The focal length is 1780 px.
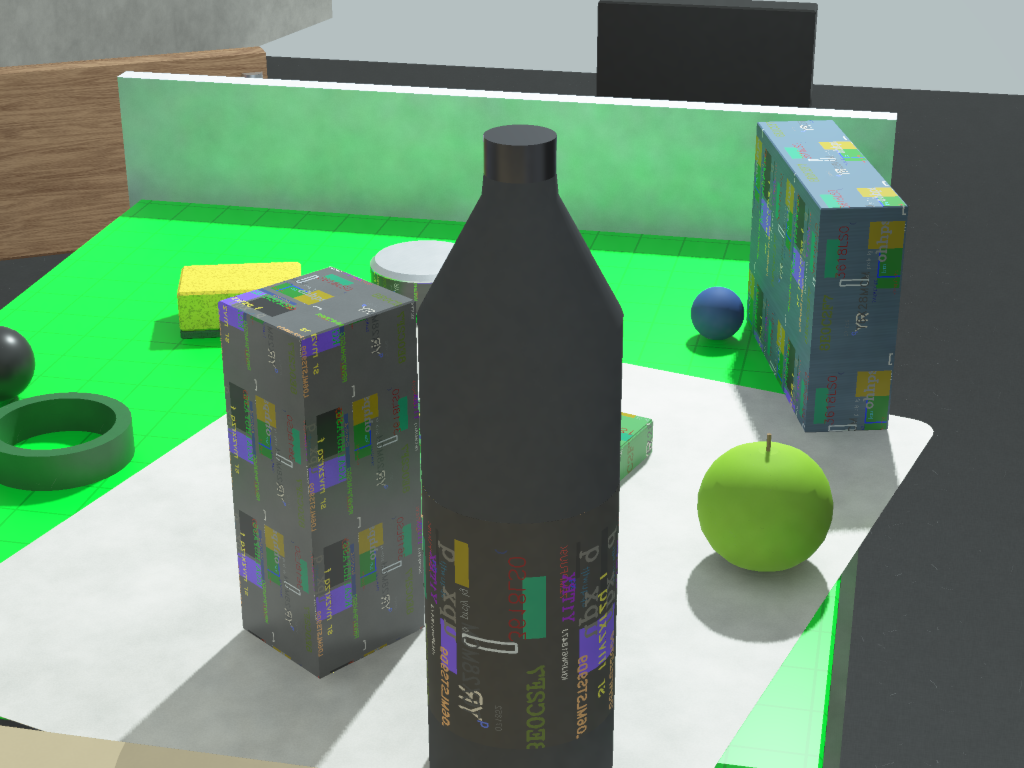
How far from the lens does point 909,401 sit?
3.36 metres

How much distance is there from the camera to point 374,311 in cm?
87.2

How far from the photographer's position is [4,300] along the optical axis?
151.22 inches

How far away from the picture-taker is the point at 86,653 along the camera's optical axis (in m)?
0.94

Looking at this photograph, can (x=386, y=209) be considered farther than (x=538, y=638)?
Yes

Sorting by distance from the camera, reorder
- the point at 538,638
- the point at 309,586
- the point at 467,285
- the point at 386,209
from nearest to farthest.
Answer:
the point at 467,285 → the point at 538,638 → the point at 309,586 → the point at 386,209

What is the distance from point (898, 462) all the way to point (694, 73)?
2.81 metres

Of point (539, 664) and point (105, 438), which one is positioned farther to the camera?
point (105, 438)

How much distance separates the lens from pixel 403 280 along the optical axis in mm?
1354

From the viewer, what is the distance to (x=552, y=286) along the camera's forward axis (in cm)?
72.3

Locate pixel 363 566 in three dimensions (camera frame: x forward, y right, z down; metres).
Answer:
(0.917, -0.076, 0.094)

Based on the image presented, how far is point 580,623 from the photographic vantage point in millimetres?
781

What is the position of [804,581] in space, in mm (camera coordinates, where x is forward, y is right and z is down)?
(1008, 165, 112)

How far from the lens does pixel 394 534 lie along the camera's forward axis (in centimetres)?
92.6

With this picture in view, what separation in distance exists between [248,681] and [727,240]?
2.421 ft

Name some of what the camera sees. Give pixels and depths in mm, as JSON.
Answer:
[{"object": "box", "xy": [325, 465], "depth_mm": 877}]

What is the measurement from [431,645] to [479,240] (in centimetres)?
19.5

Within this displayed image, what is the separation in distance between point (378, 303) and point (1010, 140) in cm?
430.8
